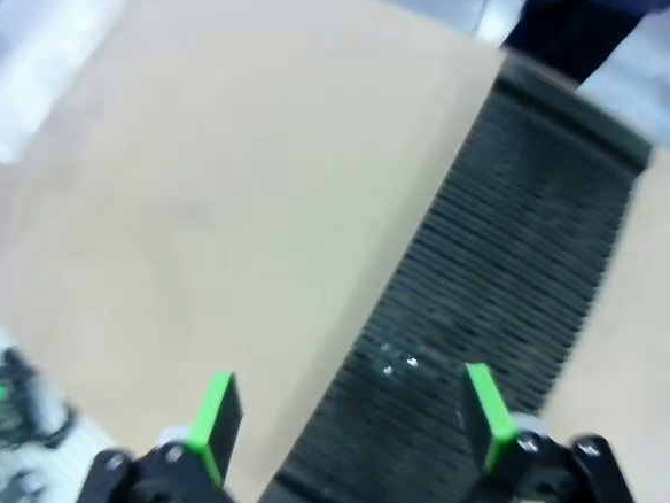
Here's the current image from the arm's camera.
Operator: how far apart the spot at (9, 98) and the spot at (417, 242)
(a) 25.9 cm (b) 51.6 cm
Robot: b
Operator: how far between the spot at (215, 202) and the spot at (400, 43)
(a) 26.1 cm (b) 13.1 cm (c) 18.5 cm (d) 37.0 cm
Robot: a
Operator: Depth estimate for the spot at (394, 474), please.
(a) 31.0 cm (b) 16.2 cm
Robot: a
Operator: Please identify which of the spot at (400, 43) and the spot at (635, 287) is nearest the camera.
(a) the spot at (635, 287) (b) the spot at (400, 43)
Robot: a
Operator: How far apart, point to point, are the spot at (468, 147) and the spot at (635, 287)?
(a) 13.1 cm (b) 4.9 cm (c) 21.4 cm (d) 8.0 cm
Robot: c
Operator: So how far away from us is the spot at (215, 202) in this picture?
(a) 39.9 cm (b) 86.3 cm
Robot: a
Operator: How far away does the spot at (9, 98) sit from the point where this was shot?
(a) 38.0 cm (b) 82.9 cm
Robot: a
Operator: depth from camera for the spot at (417, 242)
(a) 34.8 cm (b) 68.0 cm
Robot: a
